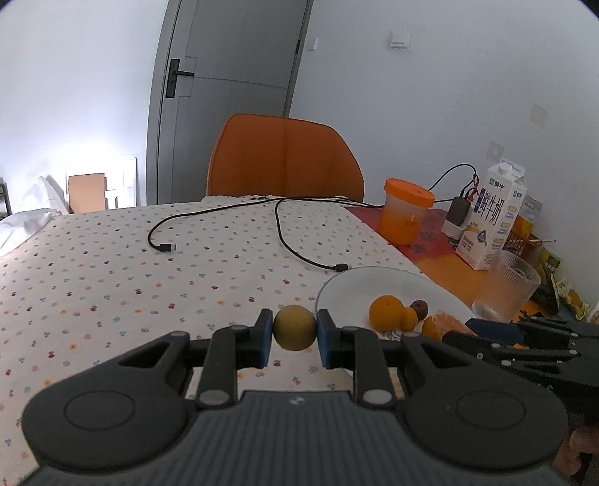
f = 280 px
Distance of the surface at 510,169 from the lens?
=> roughly 393 mm
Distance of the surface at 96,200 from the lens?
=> roughly 1270 mm
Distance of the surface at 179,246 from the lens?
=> roughly 357 mm
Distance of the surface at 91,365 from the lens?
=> roughly 174 mm
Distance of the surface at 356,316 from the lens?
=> roughly 287 mm
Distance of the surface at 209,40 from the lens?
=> roughly 1182 mm
